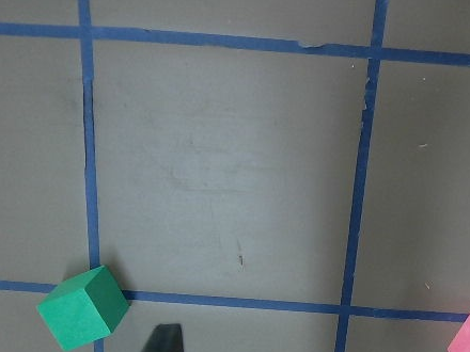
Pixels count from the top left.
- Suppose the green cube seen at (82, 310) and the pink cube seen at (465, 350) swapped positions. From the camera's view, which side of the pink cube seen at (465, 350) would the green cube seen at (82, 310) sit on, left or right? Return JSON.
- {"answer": "right"}
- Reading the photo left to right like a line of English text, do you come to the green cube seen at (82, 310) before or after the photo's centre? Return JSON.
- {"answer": "before"}
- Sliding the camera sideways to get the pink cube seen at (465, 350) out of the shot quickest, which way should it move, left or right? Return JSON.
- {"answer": "left"}
